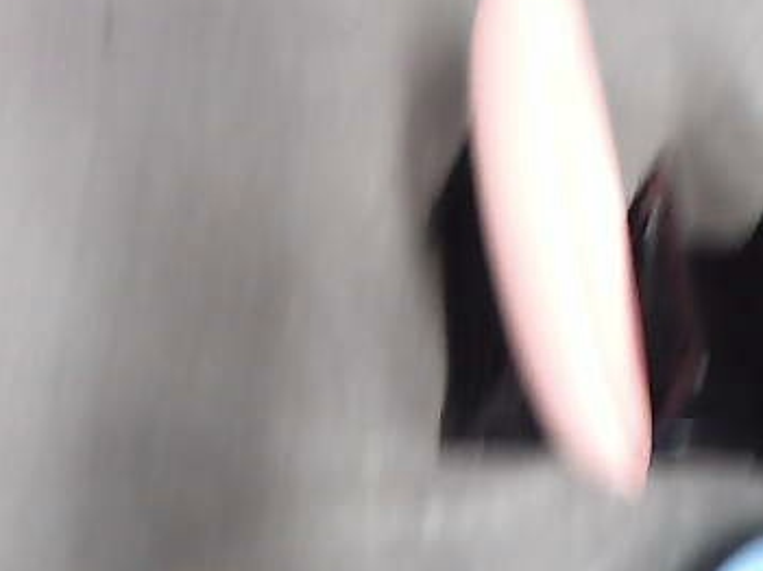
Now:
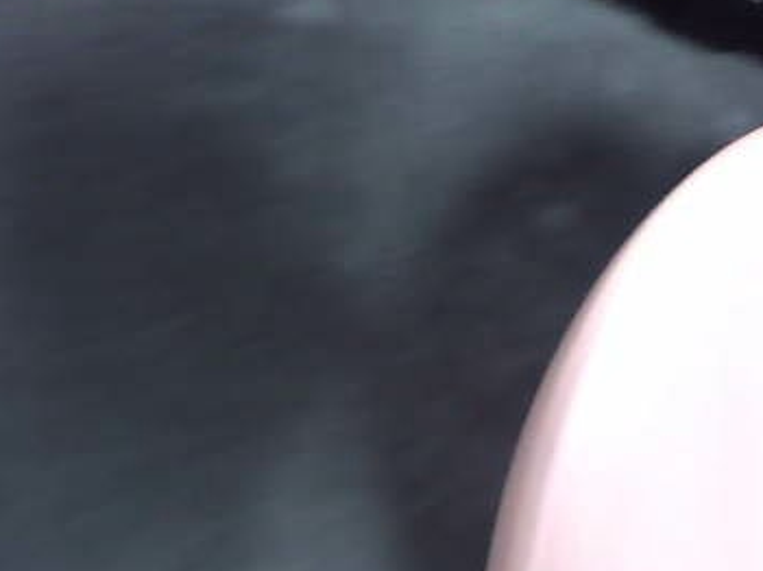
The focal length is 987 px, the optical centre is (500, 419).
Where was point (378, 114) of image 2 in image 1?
[482, 557]
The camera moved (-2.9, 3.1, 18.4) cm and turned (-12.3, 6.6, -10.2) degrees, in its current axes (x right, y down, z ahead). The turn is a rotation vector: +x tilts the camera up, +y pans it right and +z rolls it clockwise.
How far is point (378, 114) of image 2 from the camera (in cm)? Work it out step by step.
Match in image 1: (482, 557)
Lens distortion: small
Without the rotation = (482, 557) rotated by (12.3, -6.6, 10.2) degrees = (363, 330)
Parallax in y = 330 - 114 = 216 px
Pixels from centre = 330 - 419 = -89 px
Depth = (focal length * move down - pixels from centre * move ahead) / parallax = (987 * 3.1 - (-89) * 18.4) / 216 = (3059.7 - (-1637.6)) / 216 = 4697.3 / 216 = 21.7 cm
